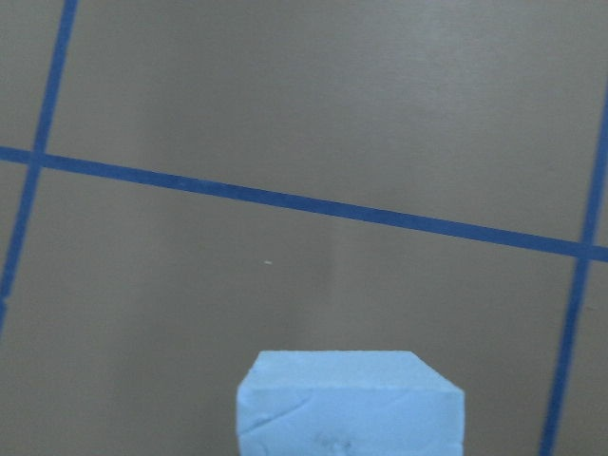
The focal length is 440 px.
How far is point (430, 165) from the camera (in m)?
0.323
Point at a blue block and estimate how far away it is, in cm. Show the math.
Position in the image: (305, 403)
Edge pixels: (237, 403), (464, 403)
Size in pixels = 464 - 237 = 227 px
Actual size ≈ 6.3 cm
Distance = focal length * actual size / size in pixels = 440 * 6.3 / 227 = 12.2 cm
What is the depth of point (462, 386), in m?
0.315
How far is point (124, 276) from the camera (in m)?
0.324
